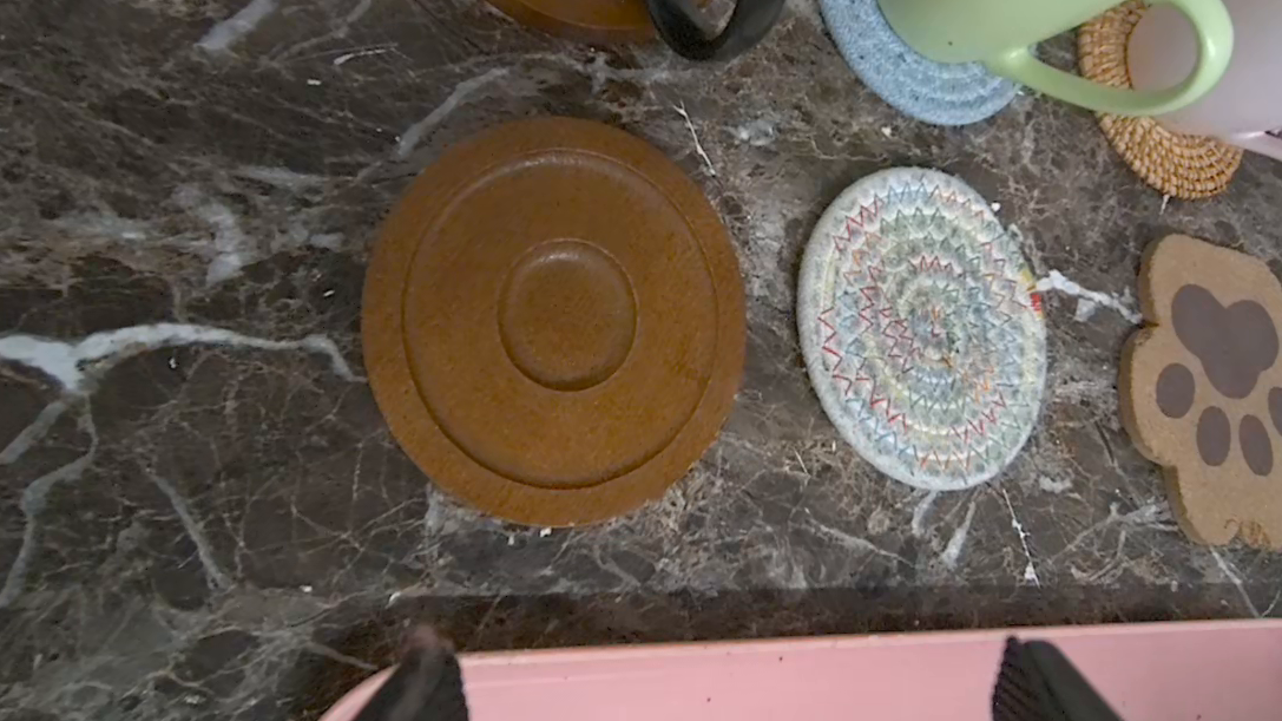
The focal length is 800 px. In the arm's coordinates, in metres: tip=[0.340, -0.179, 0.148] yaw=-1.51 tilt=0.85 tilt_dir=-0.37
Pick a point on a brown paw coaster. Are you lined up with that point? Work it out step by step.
Brown paw coaster: pixel (1215, 393)
Going straight down, the gripper lands at: (514, 580)
Error right in the picture ≈ 0.285 m
Error up in the picture ≈ 0.056 m
Picture right, in the arm's axes = (cos(yaw), sin(yaw)) = (cos(-1.51), sin(-1.51)) = (0.061, -0.998)
Picture up, in the arm's axes = (-sin(yaw), cos(yaw)) = (0.998, 0.061)
Move = error right · picture right + error up · picture up = 0.285 · (0.061, -0.998) + 0.056 · (0.998, 0.061) = (0.073, -0.281) m
Goal = tip + move = (0.340, -0.179) + (0.073, -0.281) = (0.413, -0.460) m
Distance to move = √(0.073² + (-0.281)²) = 0.290 m
Lined up (within 0.02 m)? 0.290 ≥ 0.02, so no
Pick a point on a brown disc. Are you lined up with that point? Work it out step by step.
Brown disc: pixel (554, 305)
Going straight down, the gripper lands at: (514, 580)
Error right in the picture ≈ 0.005 m
Error up in the picture ≈ 0.070 m
Picture right, in the arm's axes = (cos(yaw), sin(yaw)) = (cos(-1.51), sin(-1.51)) = (0.061, -0.998)
Picture up, in the arm's axes = (-sin(yaw), cos(yaw)) = (0.998, 0.061)
Move = error right · picture right + error up · picture up = 0.005 · (0.061, -0.998) + 0.070 · (0.998, 0.061) = (0.070, -0.001) m
Goal = tip + move = (0.340, -0.179) + (0.070, -0.001) = (0.410, -0.180) m
Distance to move = √(0.070² + (-0.001)²) = 0.070 m
Lined up (within 0.02 m)? 0.070 ≥ 0.02, so no
